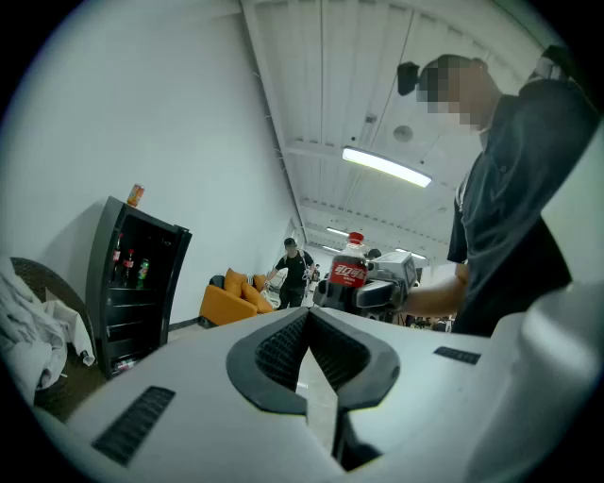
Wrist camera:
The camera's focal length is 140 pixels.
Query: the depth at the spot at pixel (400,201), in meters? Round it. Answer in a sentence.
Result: From where the picture was taken, the spot at pixel (400,201) is about 2.34 meters away.
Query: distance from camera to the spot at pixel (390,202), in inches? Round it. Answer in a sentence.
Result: In camera coordinates, the spot at pixel (390,202) has a depth of 98 inches.
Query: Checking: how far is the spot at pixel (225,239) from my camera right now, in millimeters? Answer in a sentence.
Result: The distance from the camera to the spot at pixel (225,239) is 1569 millimeters.
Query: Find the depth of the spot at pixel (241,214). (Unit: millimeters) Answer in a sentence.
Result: The z-distance from the camera to the spot at pixel (241,214) is 1739 millimeters.
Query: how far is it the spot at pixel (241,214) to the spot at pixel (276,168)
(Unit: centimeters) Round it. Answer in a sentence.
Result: The vector from the spot at pixel (241,214) to the spot at pixel (276,168) has a length of 109 centimeters.
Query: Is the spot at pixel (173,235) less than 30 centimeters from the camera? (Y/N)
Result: N
